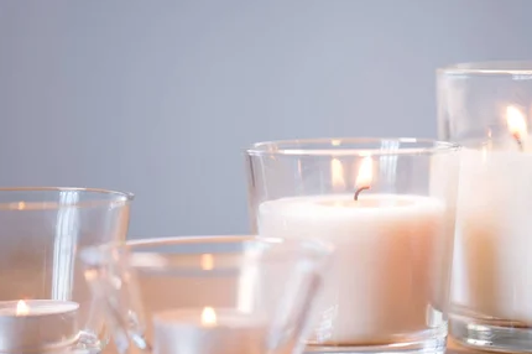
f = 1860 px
Q: what depth is the tealight candle located at column 208, row 339 at
A: about 0.608 m
